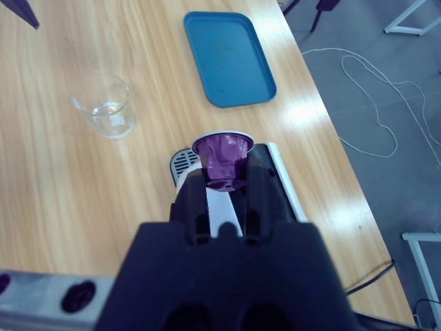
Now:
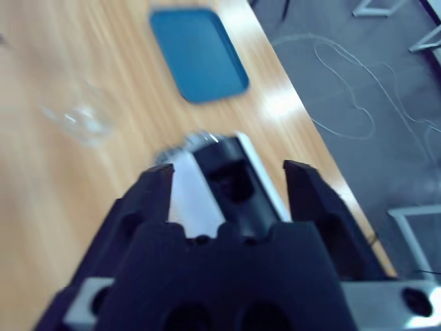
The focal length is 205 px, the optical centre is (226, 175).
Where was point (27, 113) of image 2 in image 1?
[55, 101]
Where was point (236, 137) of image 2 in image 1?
[265, 145]
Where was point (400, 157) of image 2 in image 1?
[422, 181]
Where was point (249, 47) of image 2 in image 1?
[279, 56]
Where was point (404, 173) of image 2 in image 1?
[424, 198]
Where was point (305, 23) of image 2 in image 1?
[334, 36]
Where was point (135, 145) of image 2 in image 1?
[156, 142]
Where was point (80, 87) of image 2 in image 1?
[109, 80]
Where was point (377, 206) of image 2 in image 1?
[392, 228]
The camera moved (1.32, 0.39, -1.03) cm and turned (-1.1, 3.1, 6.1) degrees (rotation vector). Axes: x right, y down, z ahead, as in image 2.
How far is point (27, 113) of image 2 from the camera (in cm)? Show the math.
In image 1: (55, 101)
Lens distortion: too large to triangulate
Depth by eye ≈ 33.2 cm
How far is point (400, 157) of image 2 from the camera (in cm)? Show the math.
In image 1: (422, 181)
Lens distortion: small
Corrected for the turn = (422, 181) rotated by (1.1, -3.1, -6.1) degrees = (401, 158)
Parallax in x = 401 - 400 = 1 px, too small to triangulate
Depth by eye ≈ 182.9 cm
